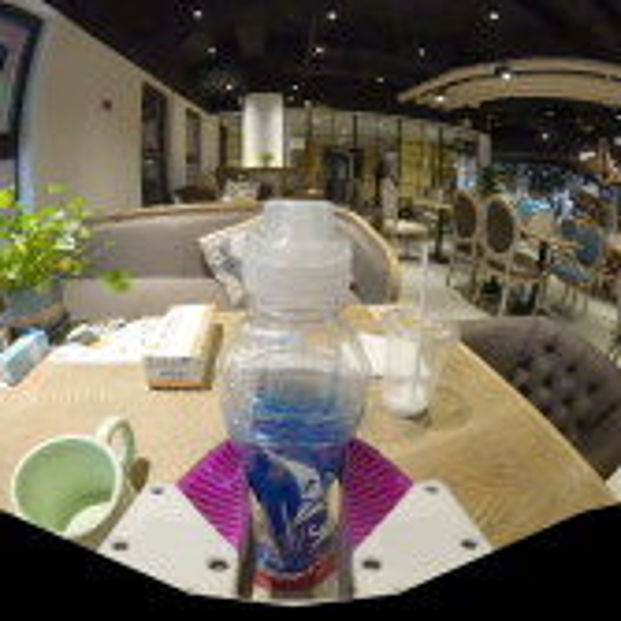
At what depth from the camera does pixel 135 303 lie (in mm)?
1118

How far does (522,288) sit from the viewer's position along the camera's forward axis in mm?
3033

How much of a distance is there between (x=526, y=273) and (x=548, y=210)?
54.05 inches

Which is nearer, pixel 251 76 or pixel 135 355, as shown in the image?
pixel 135 355

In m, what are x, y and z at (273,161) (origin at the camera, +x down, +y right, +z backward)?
(-2.365, -0.572, -4.767)

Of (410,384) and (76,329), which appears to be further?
(76,329)

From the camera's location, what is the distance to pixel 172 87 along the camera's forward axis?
3402 mm

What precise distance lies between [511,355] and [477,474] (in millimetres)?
633

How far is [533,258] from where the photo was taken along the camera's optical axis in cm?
266.3

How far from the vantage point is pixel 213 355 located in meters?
0.46

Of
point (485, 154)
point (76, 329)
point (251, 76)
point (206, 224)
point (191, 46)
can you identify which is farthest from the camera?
point (485, 154)

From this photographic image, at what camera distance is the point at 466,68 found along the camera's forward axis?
3028 millimetres

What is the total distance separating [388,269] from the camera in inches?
44.02

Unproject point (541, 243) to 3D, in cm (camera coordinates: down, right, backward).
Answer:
(-57.9, 202.2, -225.2)

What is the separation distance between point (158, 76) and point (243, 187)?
6.315 ft

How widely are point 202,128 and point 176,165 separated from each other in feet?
5.66

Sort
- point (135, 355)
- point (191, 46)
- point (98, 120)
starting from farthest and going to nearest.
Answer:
point (191, 46) > point (98, 120) > point (135, 355)

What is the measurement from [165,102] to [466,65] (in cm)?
426.8

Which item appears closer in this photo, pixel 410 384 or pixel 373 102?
pixel 410 384

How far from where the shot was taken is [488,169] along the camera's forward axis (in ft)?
17.23

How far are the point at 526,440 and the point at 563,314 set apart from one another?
3.25m

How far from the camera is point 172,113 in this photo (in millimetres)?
3835

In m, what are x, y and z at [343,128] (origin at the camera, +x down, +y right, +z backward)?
(-3.556, 0.688, -5.623)
